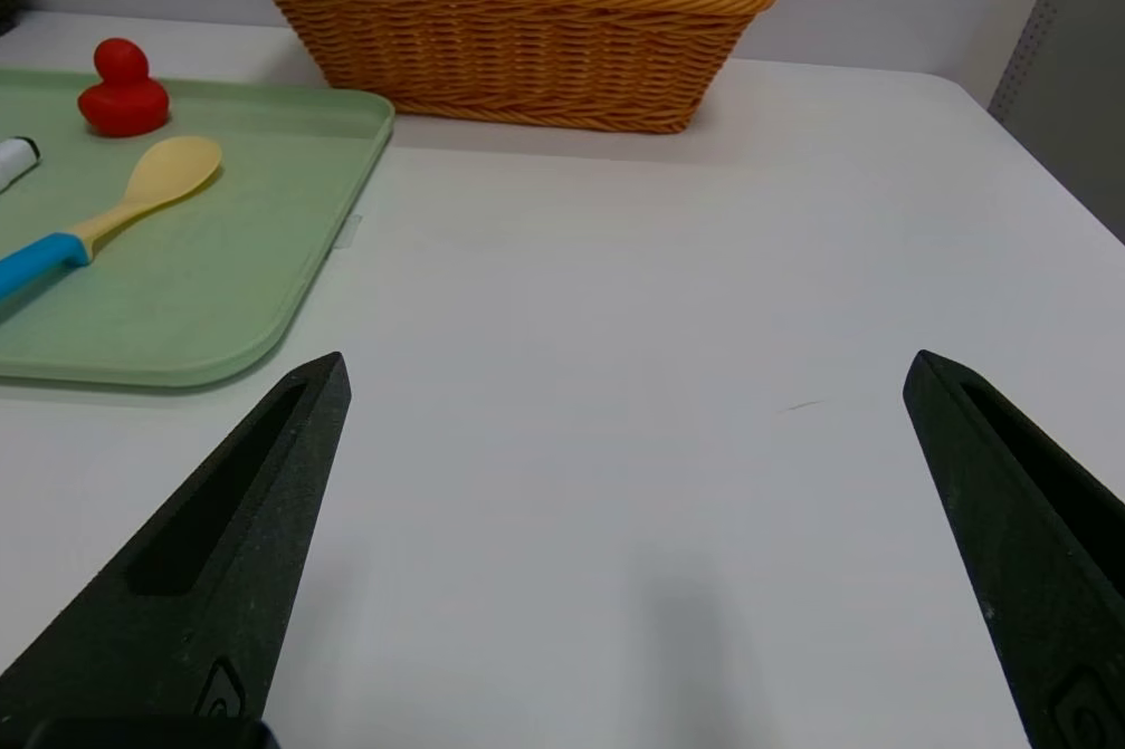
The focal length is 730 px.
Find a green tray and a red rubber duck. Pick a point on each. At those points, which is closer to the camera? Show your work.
Green tray: at (167, 316), depth ≈ 28.2 cm
Red rubber duck: at (126, 102), depth ≈ 39.3 cm
Compare the depths: 28.2 < 39.3
Closer: green tray
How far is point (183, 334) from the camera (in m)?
0.275
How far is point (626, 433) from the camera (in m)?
0.252
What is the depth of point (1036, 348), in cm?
30.1
